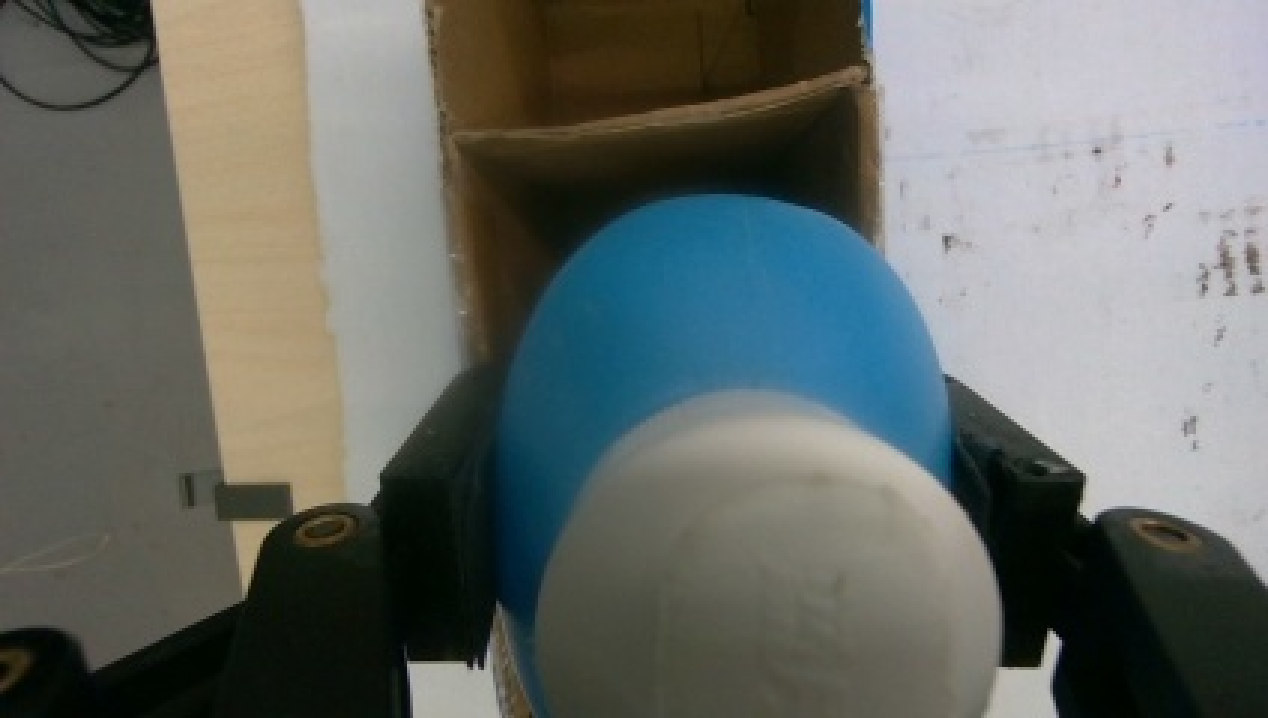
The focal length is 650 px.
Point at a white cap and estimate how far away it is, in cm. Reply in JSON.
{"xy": [767, 587], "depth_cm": 5.2}
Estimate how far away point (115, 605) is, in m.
1.115
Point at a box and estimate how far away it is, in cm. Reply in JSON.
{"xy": [614, 88], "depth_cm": 30.2}
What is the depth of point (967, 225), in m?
0.302
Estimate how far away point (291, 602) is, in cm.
5.9
